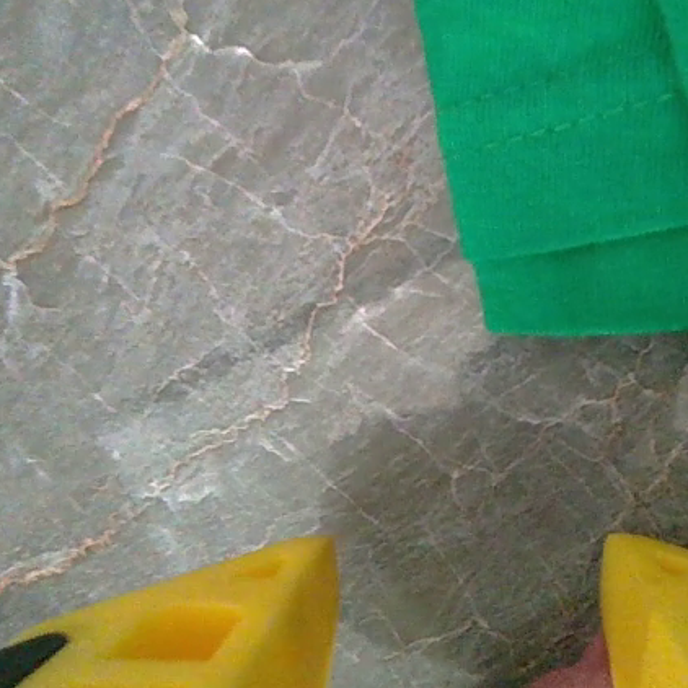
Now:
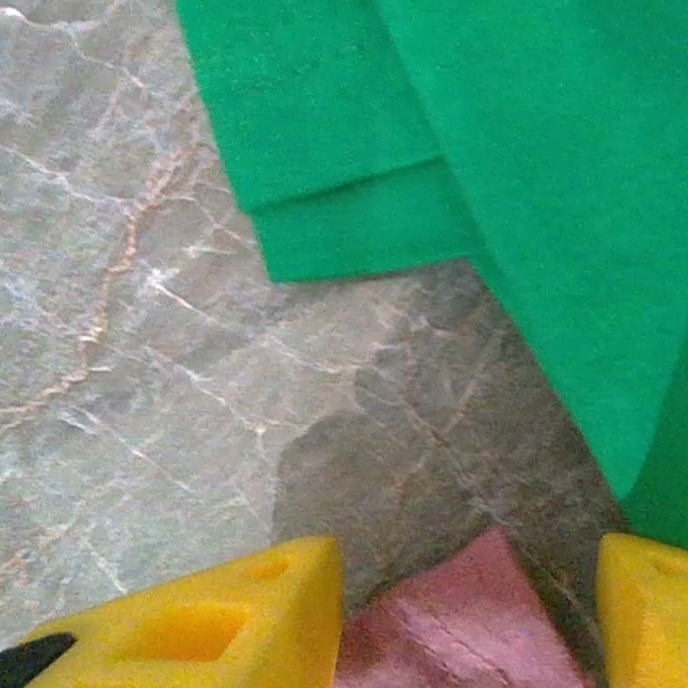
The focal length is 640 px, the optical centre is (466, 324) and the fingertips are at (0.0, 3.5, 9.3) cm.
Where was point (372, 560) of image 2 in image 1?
[558, 613]
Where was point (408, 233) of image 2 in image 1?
[652, 298]
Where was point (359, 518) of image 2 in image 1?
[549, 571]
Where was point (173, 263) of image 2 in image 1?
[379, 302]
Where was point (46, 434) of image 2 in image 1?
[245, 458]
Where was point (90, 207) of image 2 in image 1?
[302, 242]
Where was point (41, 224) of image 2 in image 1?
[254, 255]
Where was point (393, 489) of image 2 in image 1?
[587, 545]
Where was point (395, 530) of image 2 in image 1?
[585, 586]
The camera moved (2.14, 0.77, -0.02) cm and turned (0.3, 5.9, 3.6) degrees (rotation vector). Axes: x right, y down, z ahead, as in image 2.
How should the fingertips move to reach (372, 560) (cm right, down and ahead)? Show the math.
In image 1: (558, 613)
Lens distortion: small
With the camera's turn undone = (558, 613) rotated by (-0.3, -5.9, -3.6) degrees = (510, 610)
Disparity in x = 510 - 372 = 138 px
Pixels from centre = 510 - 466 = 44 px
Depth = (focal length · move right - pixels from centre · move ahead) / disparity = (640 · 2.14 - 44 · (-0.02)) / 138 = (1369.6 - (-0.88)) / 138 = 1370.48 / 138 = 9.9 cm
Right of the camera = (x - centre x) · depth / focal length = (372 - 466) · 9.9 / 640 = -1.5 cm
Down from the camera = (y - centre y) · depth / focal length = (560 - 324) · 9.9 / 640 = 3.7 cm
From the fingertips = (right, down, depth) - fingertips = (-1.5, 3.7, 9.9) - (0.0, 3.5, 9.3) = (-1.5, 0.2, 0.6) cm
Between the fingers? yes
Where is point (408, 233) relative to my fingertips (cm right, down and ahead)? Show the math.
In image 1: (652, 298)
Lens distortion: small
With the camera's turn undone = (652, 298) rotated by (-0.3, -5.9, -3.6) degrees = (581, 293)
Disparity in x = 581 - 408 = 173 px
Pixels from centre = 581 - 466 = 115 px
Depth = (focal length · move right - pixels from centre · move ahead) / disparity = (640 · 2.14 - 115 · (-0.02)) / 173 = (1369.6 - (-2.3)) / 173 = 1371.9 / 173 = 7.9 cm
Right of the camera = (x - centre x) · depth / focal length = (408 - 466) · 7.9 / 640 = -0.7 cm
Down from the camera = (y - centre y) · depth / focal length = (233 - 324) · 7.9 / 640 = -1.1 cm
From the fingertips = (right, down, depth) - fingertips = (-0.7, -1.1, 7.9) - (0.0, 3.5, 9.3) = (-0.7, -4.6, -1.4) cm
Between the fingers? no
